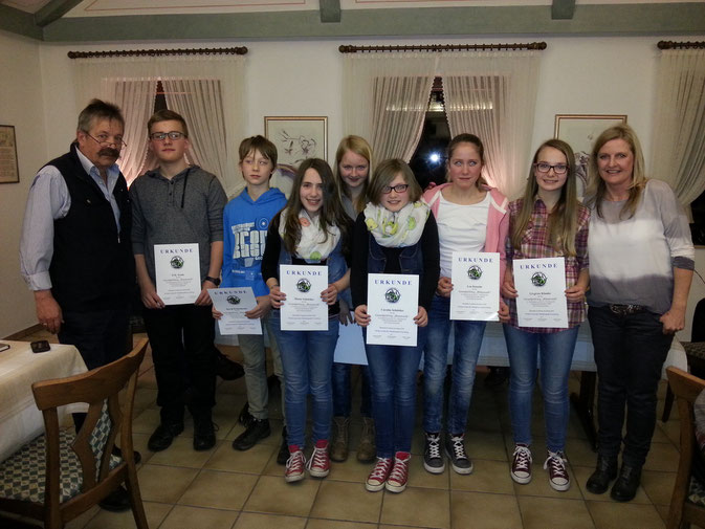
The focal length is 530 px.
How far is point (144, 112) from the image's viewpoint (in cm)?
518

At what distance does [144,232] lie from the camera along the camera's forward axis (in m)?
2.54

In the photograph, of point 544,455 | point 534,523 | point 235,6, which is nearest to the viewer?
point 534,523

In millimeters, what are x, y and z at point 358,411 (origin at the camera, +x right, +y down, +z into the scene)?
(38, 896, 3230)

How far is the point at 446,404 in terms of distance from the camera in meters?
3.35

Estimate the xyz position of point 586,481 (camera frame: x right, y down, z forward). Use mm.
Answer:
(1089, 1010, 2463)

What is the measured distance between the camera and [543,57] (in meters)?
4.67

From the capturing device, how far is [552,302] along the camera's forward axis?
7.10ft

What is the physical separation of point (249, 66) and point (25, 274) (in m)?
3.47

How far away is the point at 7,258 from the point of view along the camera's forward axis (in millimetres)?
4832

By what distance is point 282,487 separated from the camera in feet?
7.87

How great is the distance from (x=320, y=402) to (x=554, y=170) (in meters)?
1.40

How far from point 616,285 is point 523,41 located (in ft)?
10.7

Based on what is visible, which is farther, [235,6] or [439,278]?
[235,6]

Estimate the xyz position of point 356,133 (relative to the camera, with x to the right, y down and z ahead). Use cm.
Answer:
(4, -122, 491)

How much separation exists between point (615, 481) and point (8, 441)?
95.0 inches

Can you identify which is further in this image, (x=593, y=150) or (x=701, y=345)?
(x=701, y=345)

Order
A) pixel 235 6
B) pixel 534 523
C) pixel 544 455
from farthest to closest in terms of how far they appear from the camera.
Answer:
pixel 235 6 > pixel 544 455 > pixel 534 523

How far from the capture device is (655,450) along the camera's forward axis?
2.76 meters

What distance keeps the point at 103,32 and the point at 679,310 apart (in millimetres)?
5191

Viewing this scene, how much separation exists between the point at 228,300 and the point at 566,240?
4.88 ft

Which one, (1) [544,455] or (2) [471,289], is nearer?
(2) [471,289]

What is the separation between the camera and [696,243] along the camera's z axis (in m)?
4.79
